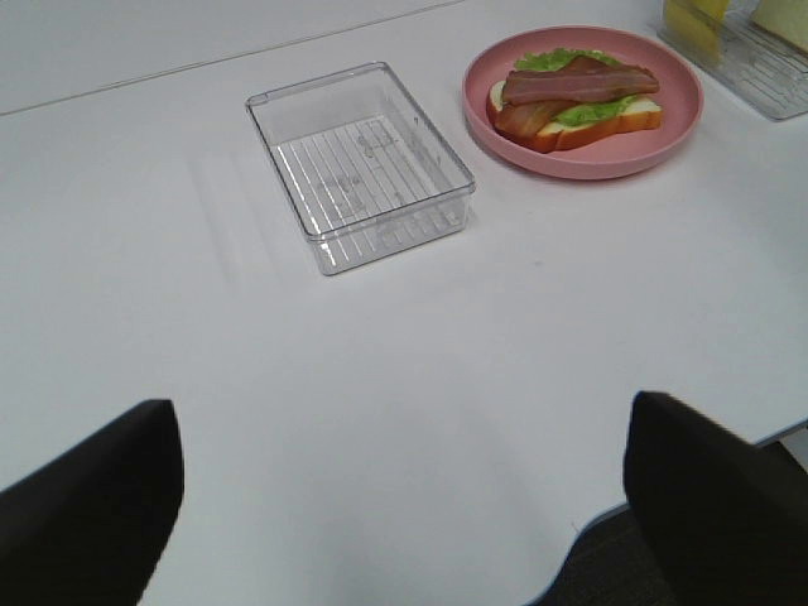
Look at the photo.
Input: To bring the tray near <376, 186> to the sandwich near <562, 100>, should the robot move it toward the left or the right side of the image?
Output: right
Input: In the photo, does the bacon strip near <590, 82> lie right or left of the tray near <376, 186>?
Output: right
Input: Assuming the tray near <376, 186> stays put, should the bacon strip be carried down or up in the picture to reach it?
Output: down
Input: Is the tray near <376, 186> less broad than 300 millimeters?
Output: yep
